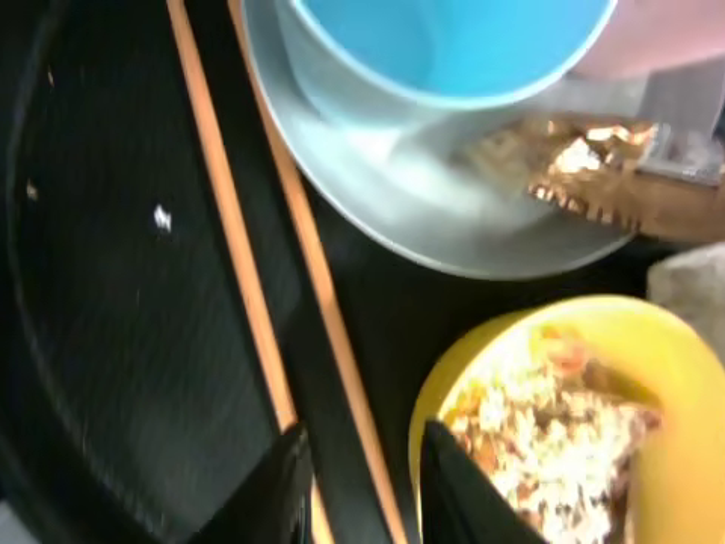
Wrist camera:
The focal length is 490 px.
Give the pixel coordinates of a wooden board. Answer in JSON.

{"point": null}

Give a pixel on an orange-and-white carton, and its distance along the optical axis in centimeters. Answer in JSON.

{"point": null, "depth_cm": null}

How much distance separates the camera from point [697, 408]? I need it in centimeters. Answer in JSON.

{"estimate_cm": 17.3}

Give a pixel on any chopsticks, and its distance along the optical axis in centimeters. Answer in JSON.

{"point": [225, 227], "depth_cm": 17.5}

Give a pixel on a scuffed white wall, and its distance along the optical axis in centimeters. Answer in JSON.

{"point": null, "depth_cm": null}

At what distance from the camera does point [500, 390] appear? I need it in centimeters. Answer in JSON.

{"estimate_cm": 18.1}

